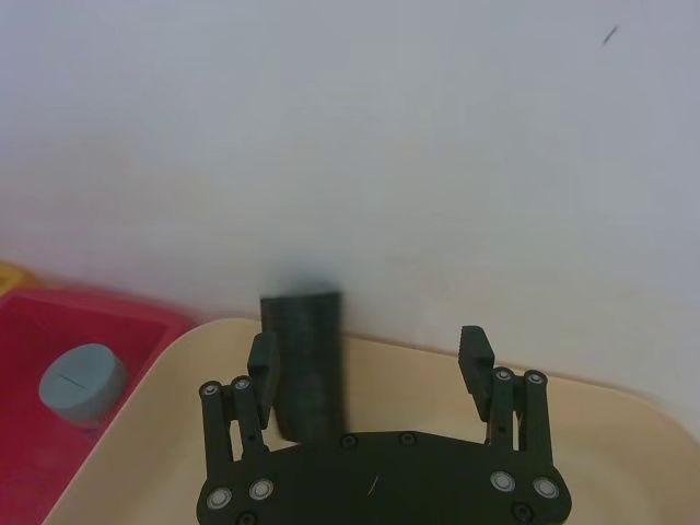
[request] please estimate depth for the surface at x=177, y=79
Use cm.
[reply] Around 20.6cm.
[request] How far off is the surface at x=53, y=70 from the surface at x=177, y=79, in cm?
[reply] Around 8.2cm.
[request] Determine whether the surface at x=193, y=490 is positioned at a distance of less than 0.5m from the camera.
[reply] Yep.
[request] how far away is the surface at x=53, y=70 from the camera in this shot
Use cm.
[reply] Around 23.0cm.
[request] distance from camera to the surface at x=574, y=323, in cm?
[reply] Around 23.8cm.
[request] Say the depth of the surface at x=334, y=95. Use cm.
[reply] Around 18.4cm.
